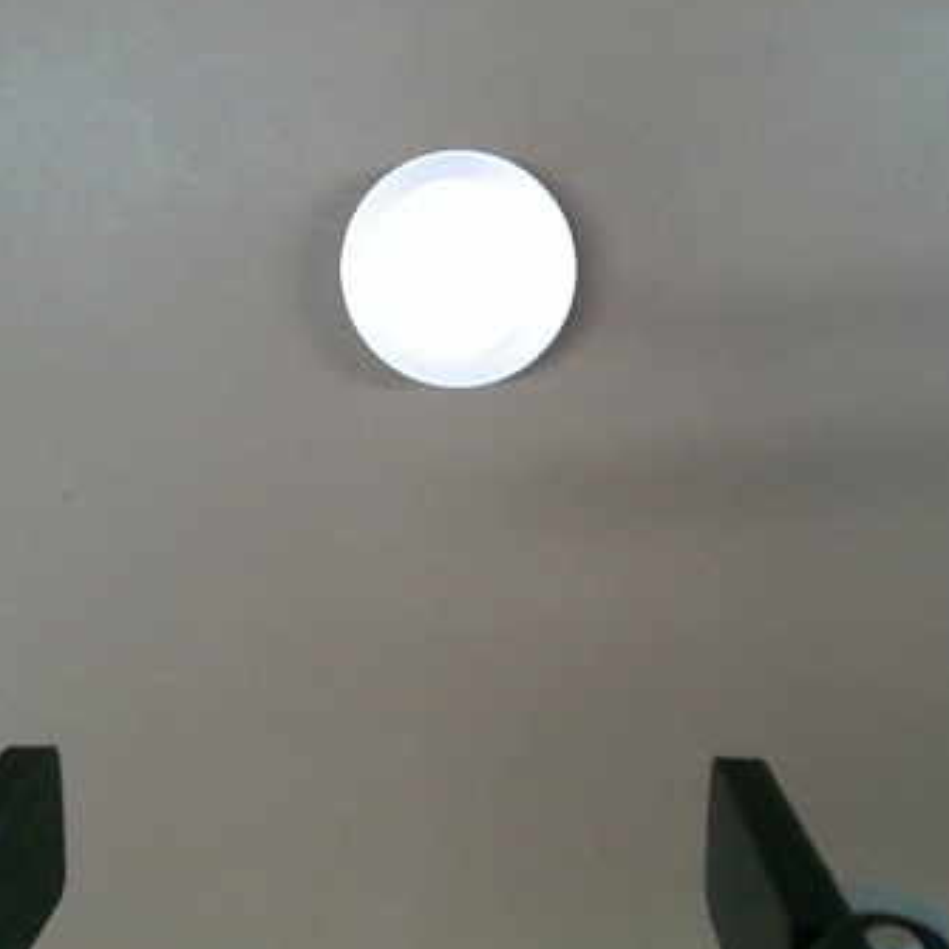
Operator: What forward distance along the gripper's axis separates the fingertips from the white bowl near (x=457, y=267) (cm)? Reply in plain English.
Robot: In the pointing direction, the distance still to close between the jaws and the white bowl near (x=457, y=267) is 43.2 cm.
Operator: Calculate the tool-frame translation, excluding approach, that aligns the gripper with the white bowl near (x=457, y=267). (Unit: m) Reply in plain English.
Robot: To center the white bowl near (x=457, y=267) on the tool axis, the gripper moves 0.010 m right and 0.098 m up.
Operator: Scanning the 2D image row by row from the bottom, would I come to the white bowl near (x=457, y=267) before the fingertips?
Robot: No.
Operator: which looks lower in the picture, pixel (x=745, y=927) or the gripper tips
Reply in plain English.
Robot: Pixel (x=745, y=927) is lower in the picture.
